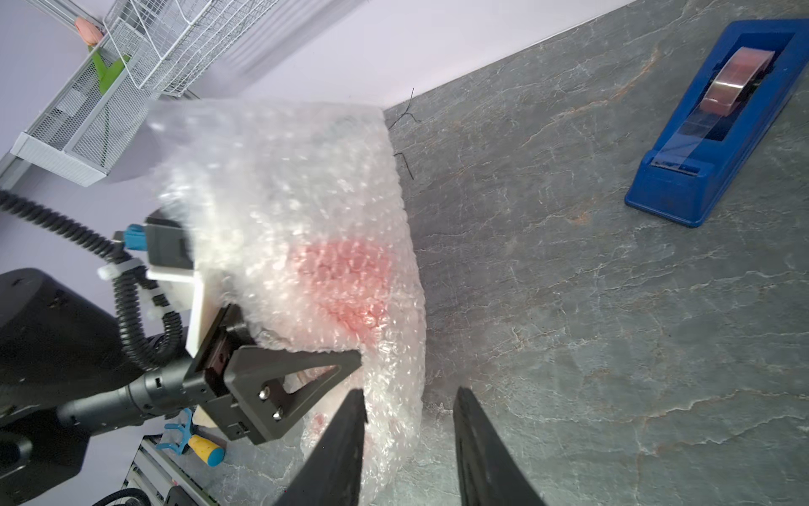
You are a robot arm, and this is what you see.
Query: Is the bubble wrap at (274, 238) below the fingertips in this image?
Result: nope
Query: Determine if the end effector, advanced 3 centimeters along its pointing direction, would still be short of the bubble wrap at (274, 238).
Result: yep
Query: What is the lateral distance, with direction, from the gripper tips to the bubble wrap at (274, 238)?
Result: left 7.1 centimeters
